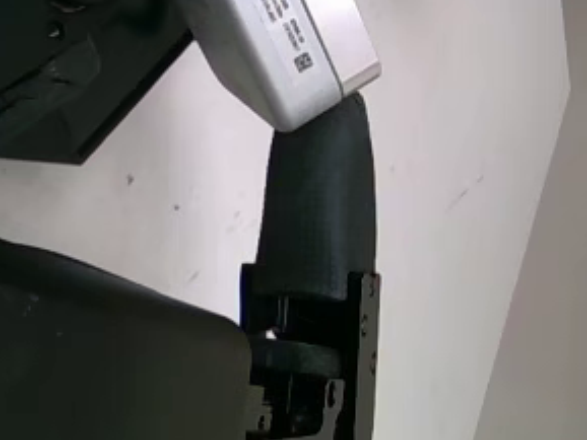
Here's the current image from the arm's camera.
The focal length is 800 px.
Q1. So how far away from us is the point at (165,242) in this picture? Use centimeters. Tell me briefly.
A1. In camera coordinates, the point at (165,242) has a depth of 26.3 cm.

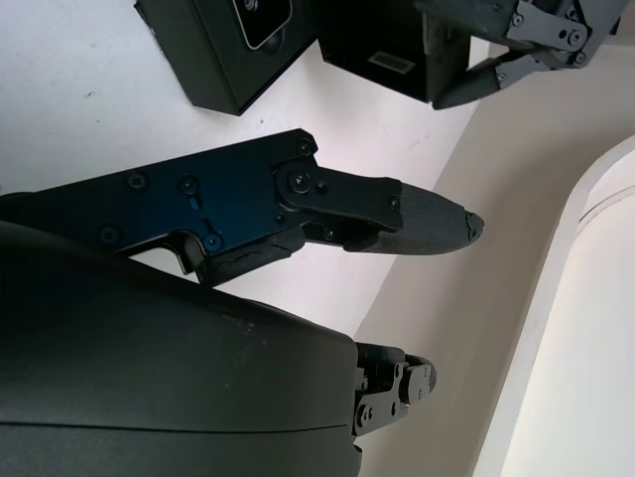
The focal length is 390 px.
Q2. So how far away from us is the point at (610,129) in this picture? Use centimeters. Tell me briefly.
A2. In camera coordinates, the point at (610,129) has a depth of 82.5 cm.

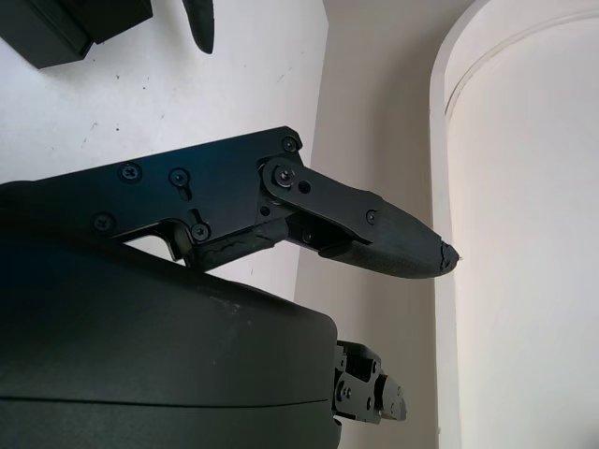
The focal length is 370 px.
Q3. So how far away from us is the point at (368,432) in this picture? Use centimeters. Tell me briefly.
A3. In camera coordinates, the point at (368,432) has a depth of 66.6 cm.

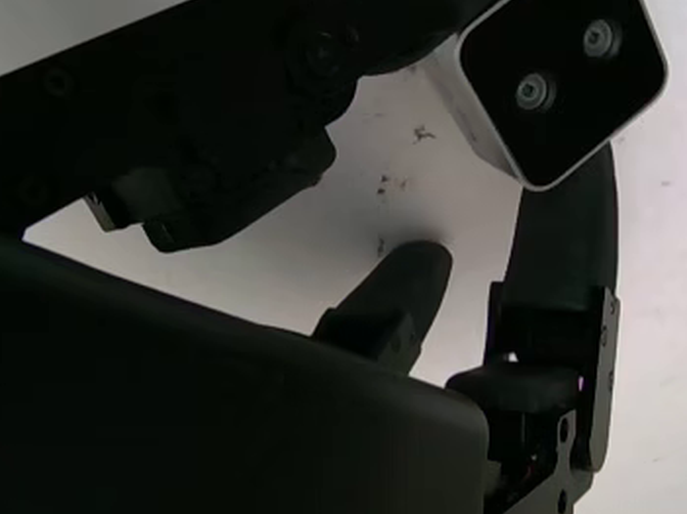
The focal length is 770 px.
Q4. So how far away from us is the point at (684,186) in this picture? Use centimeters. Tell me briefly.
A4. In camera coordinates, the point at (684,186) has a depth of 21.7 cm.

